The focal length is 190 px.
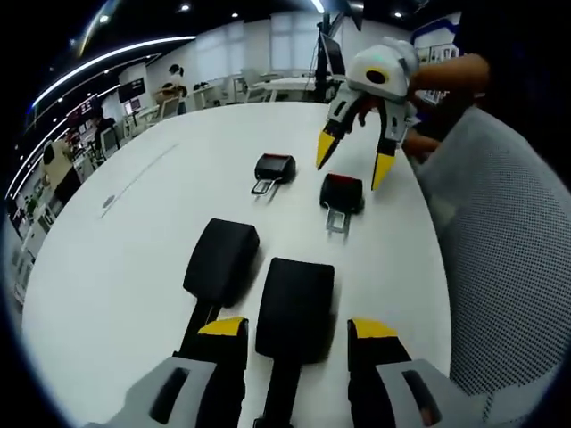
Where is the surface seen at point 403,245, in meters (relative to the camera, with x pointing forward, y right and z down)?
(0.188, 0.124, 0.022)

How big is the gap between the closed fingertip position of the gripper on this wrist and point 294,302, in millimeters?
10

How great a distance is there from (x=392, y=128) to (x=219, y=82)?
4.257 metres

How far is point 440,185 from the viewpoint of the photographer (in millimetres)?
253

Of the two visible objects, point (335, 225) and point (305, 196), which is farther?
point (305, 196)

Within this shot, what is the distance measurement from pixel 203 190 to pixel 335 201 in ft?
0.608

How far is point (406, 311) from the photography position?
0.140 m

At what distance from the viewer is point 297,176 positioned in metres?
0.266

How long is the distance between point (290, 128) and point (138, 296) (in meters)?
0.438

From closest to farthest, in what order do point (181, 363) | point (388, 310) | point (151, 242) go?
point (181, 363)
point (388, 310)
point (151, 242)

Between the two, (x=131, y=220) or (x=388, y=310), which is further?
(x=131, y=220)

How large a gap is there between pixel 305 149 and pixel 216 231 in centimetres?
24.0

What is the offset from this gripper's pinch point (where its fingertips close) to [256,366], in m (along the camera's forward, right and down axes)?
(0.000, -0.032, 0.050)

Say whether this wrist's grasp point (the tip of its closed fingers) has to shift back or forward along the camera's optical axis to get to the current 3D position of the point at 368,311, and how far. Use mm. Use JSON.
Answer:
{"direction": "forward", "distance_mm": 29}

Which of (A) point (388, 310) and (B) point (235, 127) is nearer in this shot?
(A) point (388, 310)

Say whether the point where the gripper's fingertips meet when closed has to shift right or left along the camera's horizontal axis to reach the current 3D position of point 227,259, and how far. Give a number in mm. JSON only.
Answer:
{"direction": "left", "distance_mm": 58}

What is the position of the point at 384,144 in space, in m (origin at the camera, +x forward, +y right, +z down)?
(0.201, 0.112, -0.101)

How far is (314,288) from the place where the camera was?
0.128 meters

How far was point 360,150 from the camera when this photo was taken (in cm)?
33.4

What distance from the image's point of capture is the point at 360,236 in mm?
197

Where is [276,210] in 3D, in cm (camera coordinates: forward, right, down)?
(22.2, -2.0, -1.8)

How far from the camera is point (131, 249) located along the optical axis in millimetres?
182

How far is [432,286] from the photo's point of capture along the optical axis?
15.3 cm

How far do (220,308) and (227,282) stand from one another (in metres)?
0.030

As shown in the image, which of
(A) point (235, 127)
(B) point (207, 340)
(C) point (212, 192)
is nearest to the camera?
(B) point (207, 340)

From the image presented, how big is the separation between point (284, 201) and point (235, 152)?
17.1cm

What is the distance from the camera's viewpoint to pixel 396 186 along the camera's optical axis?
257mm
